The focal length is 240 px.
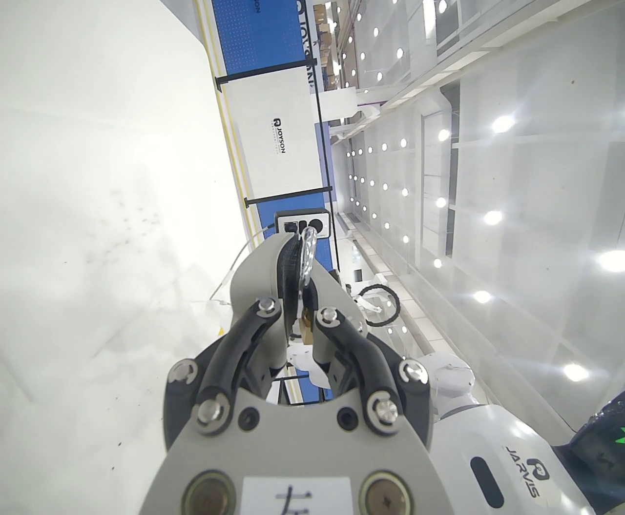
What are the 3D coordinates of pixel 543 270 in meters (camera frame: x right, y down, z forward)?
(3.331, 0.183, 3.038)

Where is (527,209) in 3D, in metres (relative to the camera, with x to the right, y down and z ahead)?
(3.149, -0.680, 3.107)

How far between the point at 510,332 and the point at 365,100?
208.26 inches

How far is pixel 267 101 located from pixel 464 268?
14.376ft

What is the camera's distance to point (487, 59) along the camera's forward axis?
10.408 ft

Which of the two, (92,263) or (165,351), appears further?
(165,351)

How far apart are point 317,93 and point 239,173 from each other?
1.19m

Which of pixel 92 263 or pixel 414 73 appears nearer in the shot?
pixel 92 263

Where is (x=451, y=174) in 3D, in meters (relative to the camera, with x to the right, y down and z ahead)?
(2.766, -1.550, 4.263)

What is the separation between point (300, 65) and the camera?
2123 mm

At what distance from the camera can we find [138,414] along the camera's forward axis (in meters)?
0.24

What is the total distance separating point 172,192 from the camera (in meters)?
0.35

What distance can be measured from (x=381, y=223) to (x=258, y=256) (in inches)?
288.48

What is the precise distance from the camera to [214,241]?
500 mm

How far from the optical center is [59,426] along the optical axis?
0.16 metres

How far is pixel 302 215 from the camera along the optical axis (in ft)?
0.90

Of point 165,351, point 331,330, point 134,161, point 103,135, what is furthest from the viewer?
point 165,351

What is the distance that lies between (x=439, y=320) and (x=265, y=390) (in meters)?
6.13

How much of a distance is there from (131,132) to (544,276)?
452.0 centimetres

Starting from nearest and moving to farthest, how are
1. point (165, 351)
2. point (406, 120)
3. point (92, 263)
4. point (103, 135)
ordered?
point (92, 263), point (103, 135), point (165, 351), point (406, 120)

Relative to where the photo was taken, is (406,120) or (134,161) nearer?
(134,161)

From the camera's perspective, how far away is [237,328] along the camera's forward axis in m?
0.08

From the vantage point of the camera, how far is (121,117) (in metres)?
0.26
